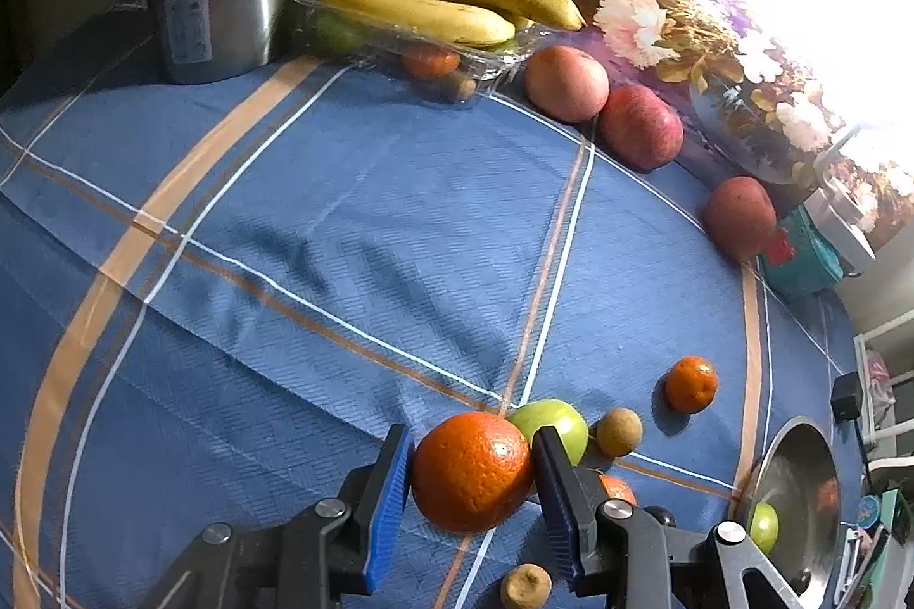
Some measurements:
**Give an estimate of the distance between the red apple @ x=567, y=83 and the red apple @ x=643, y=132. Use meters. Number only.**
0.075

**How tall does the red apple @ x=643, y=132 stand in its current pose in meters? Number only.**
0.054

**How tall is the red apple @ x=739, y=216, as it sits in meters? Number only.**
0.064

